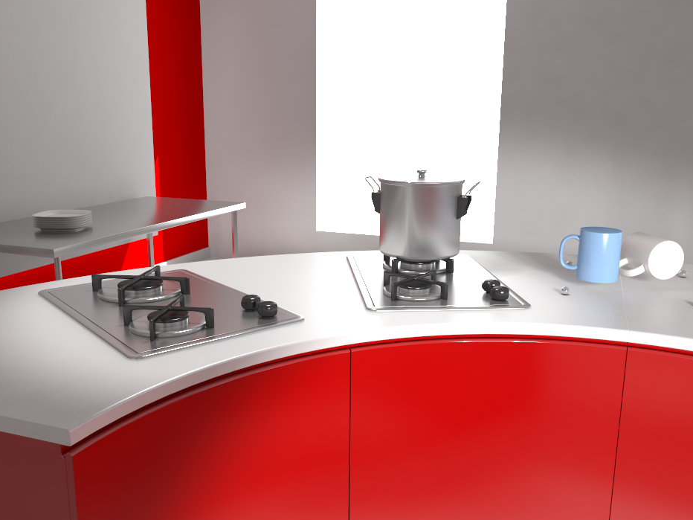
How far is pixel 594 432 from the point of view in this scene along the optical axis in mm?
1114

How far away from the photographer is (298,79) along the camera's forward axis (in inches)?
200

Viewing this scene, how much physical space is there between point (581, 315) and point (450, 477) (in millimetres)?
366

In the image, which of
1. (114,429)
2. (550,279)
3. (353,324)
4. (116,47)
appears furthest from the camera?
(116,47)

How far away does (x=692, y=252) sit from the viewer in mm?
4362

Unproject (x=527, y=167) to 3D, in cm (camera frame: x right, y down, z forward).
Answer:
(128, -65, 462)

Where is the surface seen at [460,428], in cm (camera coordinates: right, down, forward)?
(20, 29, 114)

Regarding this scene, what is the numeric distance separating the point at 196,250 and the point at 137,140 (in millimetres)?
1462

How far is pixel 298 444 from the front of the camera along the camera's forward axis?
104 cm

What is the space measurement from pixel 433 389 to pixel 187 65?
4.62 m

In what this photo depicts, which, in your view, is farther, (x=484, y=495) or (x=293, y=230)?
(x=293, y=230)

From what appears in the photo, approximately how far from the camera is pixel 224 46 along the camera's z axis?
5.25 m

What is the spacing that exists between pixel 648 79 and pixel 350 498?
4.02 meters

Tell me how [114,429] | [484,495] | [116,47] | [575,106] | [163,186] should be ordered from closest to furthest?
[114,429] → [484,495] → [116,47] → [575,106] → [163,186]

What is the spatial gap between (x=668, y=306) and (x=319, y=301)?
641 millimetres

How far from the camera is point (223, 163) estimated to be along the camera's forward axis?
17.9ft

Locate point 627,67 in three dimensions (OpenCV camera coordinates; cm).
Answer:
(184, -126, 428)

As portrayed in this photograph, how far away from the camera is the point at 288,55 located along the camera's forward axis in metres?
5.07

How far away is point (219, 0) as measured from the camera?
5.18 m

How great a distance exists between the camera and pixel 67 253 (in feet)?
8.82

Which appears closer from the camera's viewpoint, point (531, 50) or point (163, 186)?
point (531, 50)

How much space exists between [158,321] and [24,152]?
9.20ft

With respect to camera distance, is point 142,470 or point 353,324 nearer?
point 142,470
